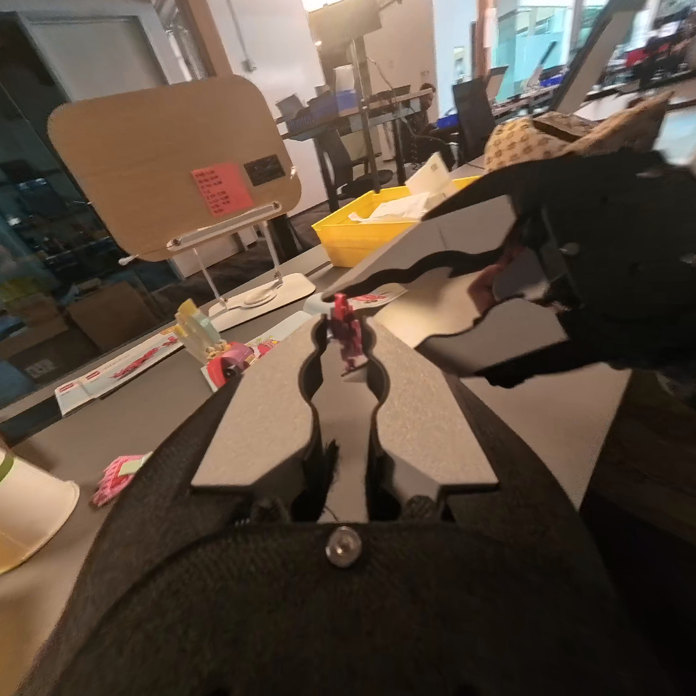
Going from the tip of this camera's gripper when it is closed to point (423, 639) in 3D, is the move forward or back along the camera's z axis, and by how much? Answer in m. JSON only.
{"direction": "back", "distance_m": 0.111}

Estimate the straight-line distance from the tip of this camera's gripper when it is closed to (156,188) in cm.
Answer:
52.4

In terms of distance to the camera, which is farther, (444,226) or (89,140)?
(89,140)

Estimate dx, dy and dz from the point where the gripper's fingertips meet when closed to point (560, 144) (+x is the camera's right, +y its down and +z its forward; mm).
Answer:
(365, -334, 350)

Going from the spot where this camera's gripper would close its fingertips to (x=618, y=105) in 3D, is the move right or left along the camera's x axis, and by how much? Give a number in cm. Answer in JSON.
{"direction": "right", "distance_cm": 131.2}

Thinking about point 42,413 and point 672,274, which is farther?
point 42,413

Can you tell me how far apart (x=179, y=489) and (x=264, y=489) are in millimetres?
18

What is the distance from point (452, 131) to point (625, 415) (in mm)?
3889

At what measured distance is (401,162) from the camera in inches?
120.11

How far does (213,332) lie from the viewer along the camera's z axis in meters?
0.210

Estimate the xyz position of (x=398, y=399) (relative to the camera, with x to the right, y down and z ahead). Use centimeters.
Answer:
(1.5, 1.5, 8.6)

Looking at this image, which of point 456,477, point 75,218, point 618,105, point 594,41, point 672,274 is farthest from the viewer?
point 75,218

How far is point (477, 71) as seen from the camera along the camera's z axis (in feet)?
15.771

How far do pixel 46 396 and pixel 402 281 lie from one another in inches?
27.23

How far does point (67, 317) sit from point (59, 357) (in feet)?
1.111

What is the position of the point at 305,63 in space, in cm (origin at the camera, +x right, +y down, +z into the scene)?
(-68.9, -459.6, 472.6)

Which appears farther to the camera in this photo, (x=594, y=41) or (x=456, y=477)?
(x=594, y=41)

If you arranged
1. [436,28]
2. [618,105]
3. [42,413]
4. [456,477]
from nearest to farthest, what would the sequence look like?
[456,477] → [42,413] → [618,105] → [436,28]

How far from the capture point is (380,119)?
2.320 metres

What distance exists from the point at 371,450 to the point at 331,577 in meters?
0.228

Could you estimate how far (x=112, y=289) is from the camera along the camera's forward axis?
96.10 inches

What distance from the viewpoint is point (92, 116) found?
43.9 centimetres

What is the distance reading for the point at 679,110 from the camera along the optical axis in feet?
3.451

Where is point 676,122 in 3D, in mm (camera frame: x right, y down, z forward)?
(969, -664, 861)

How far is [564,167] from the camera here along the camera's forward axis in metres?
0.128

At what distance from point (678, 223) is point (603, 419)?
17.9cm

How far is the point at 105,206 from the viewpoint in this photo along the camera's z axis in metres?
0.458
